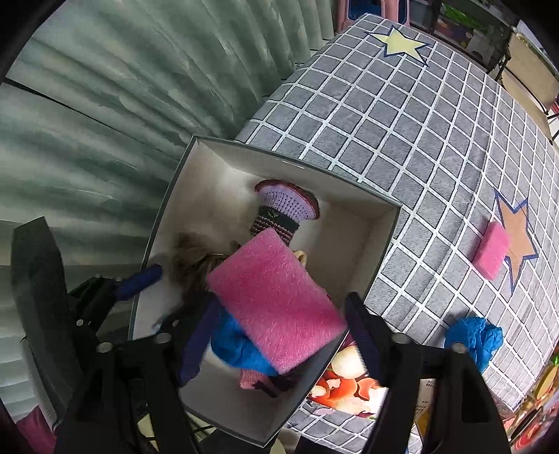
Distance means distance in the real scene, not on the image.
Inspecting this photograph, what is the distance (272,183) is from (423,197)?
18.7 centimetres

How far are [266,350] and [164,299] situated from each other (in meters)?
0.203

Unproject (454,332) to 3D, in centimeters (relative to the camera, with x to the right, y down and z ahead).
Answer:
(21.7, 11.9, 18.5)

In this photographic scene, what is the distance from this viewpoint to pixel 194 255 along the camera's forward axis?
250mm

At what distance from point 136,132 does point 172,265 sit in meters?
0.455

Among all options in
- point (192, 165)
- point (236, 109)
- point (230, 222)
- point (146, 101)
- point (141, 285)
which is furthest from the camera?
point (236, 109)

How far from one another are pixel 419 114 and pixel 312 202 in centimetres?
21.9

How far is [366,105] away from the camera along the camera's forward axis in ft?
0.798

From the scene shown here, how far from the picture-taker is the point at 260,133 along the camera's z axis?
0.901ft

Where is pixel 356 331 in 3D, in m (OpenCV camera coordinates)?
(0.034, 0.043, 0.088)

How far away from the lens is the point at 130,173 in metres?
0.474

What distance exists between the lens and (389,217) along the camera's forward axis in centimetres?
16.4

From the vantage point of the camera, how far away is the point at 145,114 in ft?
1.417

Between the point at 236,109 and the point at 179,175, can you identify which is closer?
the point at 179,175

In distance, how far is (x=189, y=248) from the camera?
0.826 feet

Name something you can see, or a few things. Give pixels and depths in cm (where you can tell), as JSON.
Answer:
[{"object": "pink sponge", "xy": [275, 300], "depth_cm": 11.2}, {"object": "box", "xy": [380, 230]}, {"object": "bed", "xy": [401, 139], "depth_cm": 23.2}, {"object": "knitted hat", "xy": [289, 202], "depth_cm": 21.4}]

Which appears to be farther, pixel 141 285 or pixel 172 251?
pixel 172 251

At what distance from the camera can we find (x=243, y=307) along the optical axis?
0.371 ft
